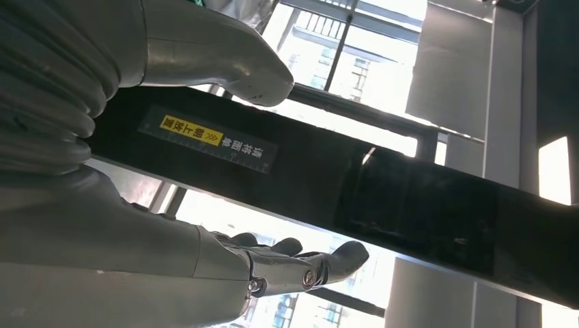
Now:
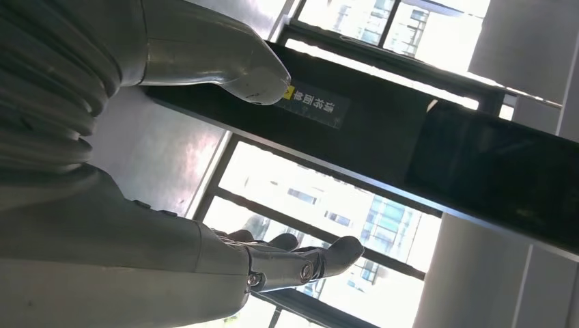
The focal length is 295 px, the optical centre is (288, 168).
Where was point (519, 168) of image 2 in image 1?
[437, 204]
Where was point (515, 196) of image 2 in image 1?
[437, 231]
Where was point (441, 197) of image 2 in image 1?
[371, 237]
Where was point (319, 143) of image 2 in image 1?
[249, 188]
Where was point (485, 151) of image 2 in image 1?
[406, 189]
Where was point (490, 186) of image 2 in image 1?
[413, 224]
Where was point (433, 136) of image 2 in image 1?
[358, 177]
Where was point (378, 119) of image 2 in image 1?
[306, 162]
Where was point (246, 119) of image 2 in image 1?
[173, 166]
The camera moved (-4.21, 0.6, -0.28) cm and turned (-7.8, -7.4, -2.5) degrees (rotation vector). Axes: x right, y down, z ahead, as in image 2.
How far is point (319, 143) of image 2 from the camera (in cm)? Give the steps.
Same point in image 1: (249, 188)
Lens distortion: small
Without the rotation = (249, 188) rotated by (7.8, 7.4, 2.5) degrees = (287, 147)
Disparity in x = 287 − 319 = -32 px
Pixels from centre = 287 − 288 = -1 px
Depth = (focal length × move right − pixels from centre × move ahead) ÷ disparity = (295 × (-4.21) − (-1) × (-0.28)) ÷ (-32) = (-1241.95 − 0.28) ÷ (-32) = -1242.23 ÷ (-32) = 38.8 cm
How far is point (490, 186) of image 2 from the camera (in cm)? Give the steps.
Same point in image 1: (413, 224)
Lens distortion: small
Without the rotation = (413, 224) rotated by (7.8, 7.4, 2.5) degrees = (456, 192)
Disparity in x = 456 − 490 = -34 px
Pixels from centre = 456 − 288 = 168 px
Depth = (focal length × move right − pixels from centre × move ahead) ÷ disparity = (295 × (-4.21) − 168 × (-0.28)) ÷ (-34) = (-1241.95 − (-47.04)) ÷ (-34) = -1194.91 ÷ (-34) = 35.1 cm
